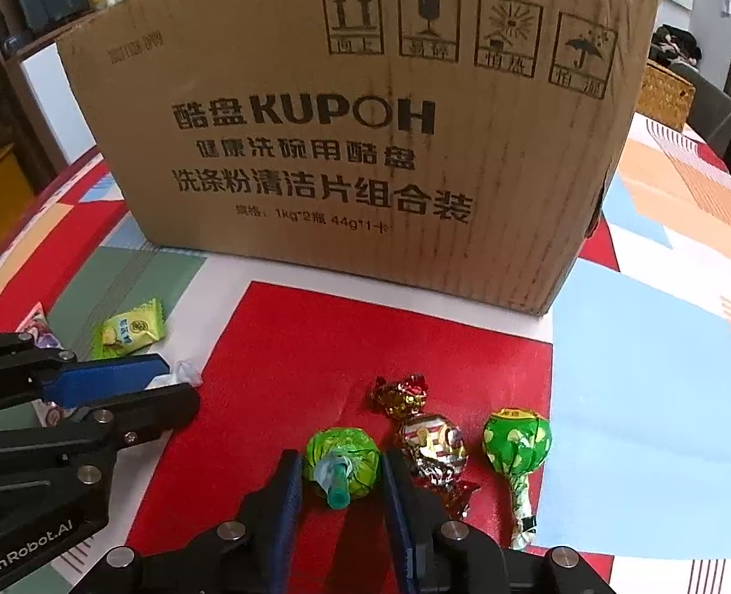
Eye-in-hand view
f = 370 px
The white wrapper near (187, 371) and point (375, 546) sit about 107 mm from each other.
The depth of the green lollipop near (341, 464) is 102 mm.
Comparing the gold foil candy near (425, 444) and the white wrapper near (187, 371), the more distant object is the white wrapper.
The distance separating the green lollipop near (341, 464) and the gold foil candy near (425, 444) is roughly 30 mm.
